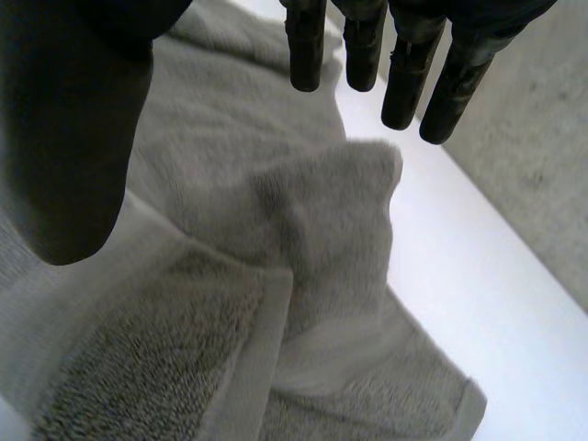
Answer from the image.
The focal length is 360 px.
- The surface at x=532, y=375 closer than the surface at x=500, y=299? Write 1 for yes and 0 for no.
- 1
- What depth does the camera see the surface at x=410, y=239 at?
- Around 0.376 m.
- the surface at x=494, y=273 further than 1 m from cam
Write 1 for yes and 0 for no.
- 0
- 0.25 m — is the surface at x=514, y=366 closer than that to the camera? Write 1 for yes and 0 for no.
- 0
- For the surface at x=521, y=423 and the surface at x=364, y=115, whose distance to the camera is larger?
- The surface at x=364, y=115.
